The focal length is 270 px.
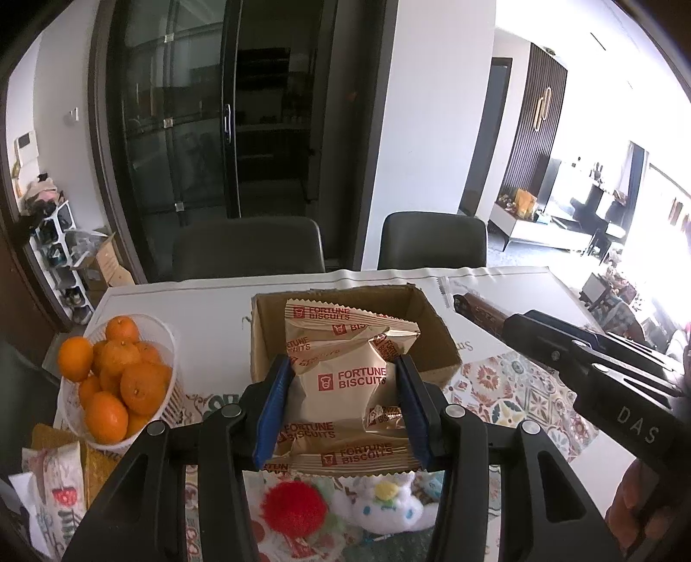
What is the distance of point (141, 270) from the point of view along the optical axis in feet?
4.70

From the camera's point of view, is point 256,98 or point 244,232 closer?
point 244,232

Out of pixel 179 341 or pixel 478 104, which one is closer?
pixel 179 341

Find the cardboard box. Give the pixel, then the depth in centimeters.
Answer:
(436, 342), 33.6 centimeters

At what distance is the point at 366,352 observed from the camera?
0.10 meters

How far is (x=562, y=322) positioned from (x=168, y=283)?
71.3cm

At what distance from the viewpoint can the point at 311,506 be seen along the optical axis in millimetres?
227

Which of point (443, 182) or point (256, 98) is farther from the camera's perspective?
point (256, 98)

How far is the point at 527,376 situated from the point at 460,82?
1.42 meters

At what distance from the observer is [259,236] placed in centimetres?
57.7

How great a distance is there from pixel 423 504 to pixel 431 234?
0.65 m

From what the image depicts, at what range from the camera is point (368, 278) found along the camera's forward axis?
632mm

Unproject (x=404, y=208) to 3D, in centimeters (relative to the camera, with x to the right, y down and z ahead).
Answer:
(36.2, -50.1, 147.8)

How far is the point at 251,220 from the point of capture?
0.57m

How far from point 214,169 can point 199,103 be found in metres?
0.39

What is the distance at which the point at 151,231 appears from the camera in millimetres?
1322

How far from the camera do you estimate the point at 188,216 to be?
1.34m

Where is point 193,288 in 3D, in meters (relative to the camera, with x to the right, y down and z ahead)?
(-0.347, -0.011, 0.549)
